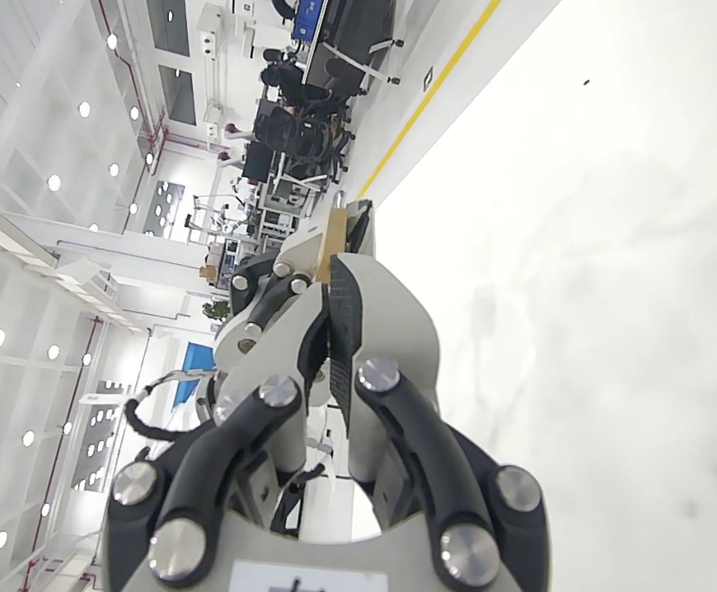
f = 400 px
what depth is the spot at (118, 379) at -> About 539 cm.
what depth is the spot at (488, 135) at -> About 37 cm.
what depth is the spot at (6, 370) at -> About 381 cm.
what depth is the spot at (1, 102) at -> About 291 cm.
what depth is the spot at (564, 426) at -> About 25 cm.
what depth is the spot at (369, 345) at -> About 10 cm.
